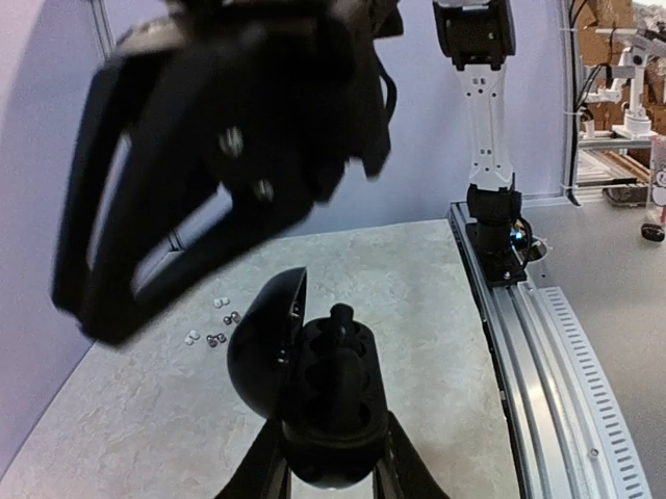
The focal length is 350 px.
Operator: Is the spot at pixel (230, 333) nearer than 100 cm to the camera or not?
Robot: yes
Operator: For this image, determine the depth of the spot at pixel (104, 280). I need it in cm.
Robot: around 7.6 cm
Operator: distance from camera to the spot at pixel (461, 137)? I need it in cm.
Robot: around 69.7 cm
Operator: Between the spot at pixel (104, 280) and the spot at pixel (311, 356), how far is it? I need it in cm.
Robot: around 5.5 cm
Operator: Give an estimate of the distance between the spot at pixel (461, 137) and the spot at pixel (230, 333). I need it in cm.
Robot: around 59.6 cm
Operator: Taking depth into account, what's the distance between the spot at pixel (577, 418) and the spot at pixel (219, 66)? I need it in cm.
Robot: around 43.4 cm
